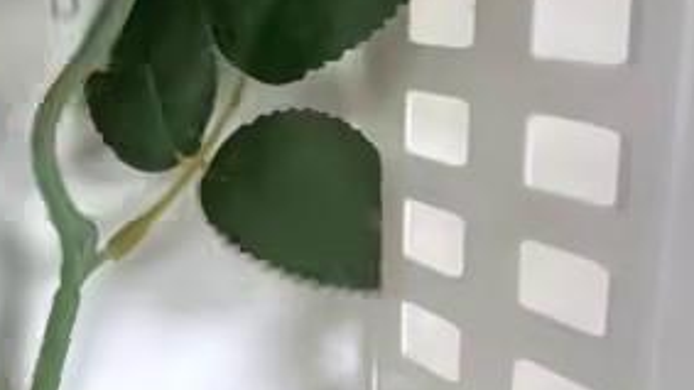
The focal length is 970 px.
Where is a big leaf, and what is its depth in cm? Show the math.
Pixel: (312, 197)
Edges: (202, 201), (381, 201)
Span in pixels = 381 - 202 = 179 px
Actual span ≈ 3.8 cm
Distance from the camera = focal length * actual span / span in pixels = 970 * 3.8 / 179 = 20.6 cm
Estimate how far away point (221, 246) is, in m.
0.225
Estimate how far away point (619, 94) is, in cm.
17.0
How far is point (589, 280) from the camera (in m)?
0.182
